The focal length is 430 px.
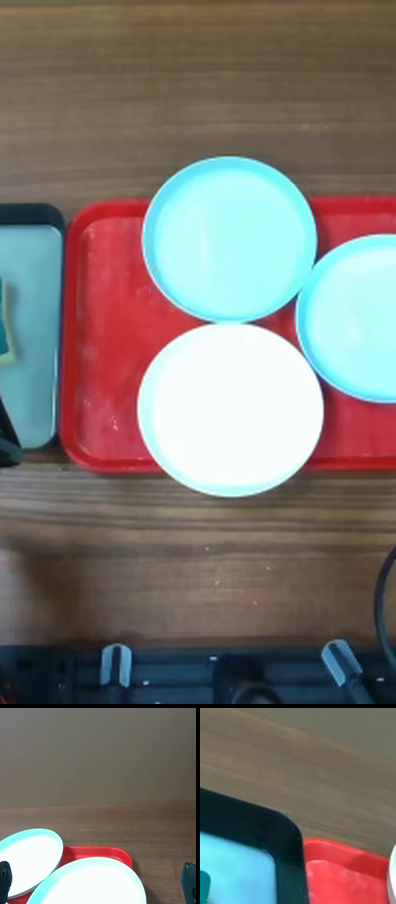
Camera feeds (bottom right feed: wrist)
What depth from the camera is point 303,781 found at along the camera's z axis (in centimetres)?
51.5

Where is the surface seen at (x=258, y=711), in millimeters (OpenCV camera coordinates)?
(-58, -137, 612)

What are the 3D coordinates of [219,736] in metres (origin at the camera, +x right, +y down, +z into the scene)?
(-0.098, -0.086, 0.520)

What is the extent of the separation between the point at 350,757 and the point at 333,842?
0.782ft

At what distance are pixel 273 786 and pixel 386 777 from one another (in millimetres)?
200

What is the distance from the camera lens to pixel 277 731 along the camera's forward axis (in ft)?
1.95

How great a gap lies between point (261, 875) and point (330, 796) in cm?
18.2

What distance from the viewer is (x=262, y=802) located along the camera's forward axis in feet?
1.46

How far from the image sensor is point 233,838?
0.37 m

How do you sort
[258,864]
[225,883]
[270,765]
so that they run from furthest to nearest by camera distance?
[270,765] > [258,864] > [225,883]

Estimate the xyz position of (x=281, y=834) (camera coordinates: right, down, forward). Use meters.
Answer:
(-0.015, 0.023, 0.368)

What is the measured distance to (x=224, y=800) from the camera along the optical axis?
1.157 ft

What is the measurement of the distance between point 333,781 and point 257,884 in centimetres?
23.1

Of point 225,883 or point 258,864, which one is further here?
point 258,864

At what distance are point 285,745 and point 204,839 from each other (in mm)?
242

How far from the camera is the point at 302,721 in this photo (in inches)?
24.67

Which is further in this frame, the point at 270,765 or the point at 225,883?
the point at 270,765

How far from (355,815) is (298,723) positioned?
0.19 m

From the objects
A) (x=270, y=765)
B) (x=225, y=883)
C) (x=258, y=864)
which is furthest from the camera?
(x=270, y=765)

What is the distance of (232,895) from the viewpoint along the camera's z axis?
1.075 ft

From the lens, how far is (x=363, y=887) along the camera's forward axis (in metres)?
0.40

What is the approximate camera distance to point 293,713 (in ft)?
2.02
